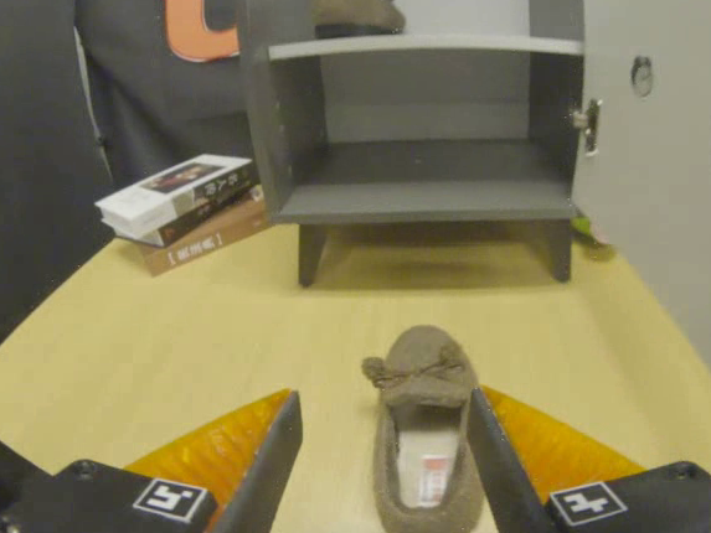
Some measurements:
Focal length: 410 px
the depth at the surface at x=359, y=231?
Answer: 661 millimetres
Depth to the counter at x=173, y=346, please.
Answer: 449 millimetres
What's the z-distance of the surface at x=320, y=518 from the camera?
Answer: 247 millimetres
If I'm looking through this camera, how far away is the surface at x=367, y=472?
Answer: 286 millimetres
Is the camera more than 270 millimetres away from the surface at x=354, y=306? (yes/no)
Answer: yes
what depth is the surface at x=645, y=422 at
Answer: 275 millimetres
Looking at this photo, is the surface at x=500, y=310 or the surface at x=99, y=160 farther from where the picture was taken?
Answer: the surface at x=99, y=160
